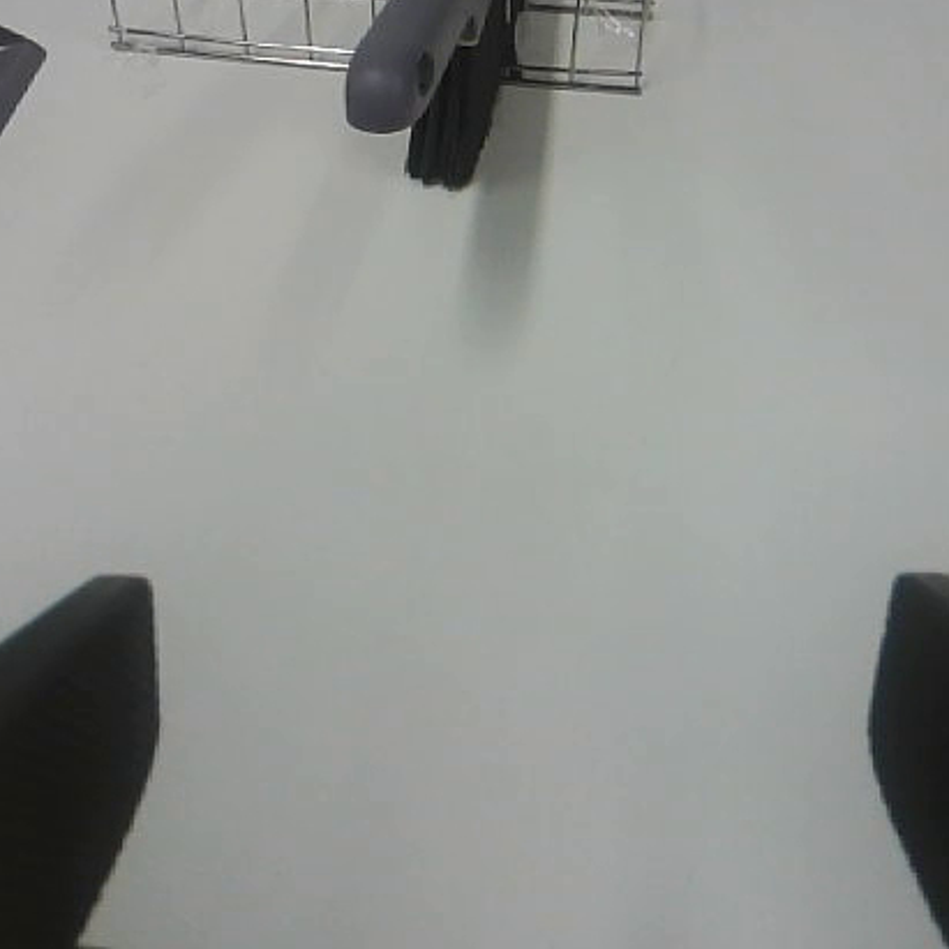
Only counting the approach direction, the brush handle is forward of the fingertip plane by 38.2 cm.
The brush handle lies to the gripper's left.
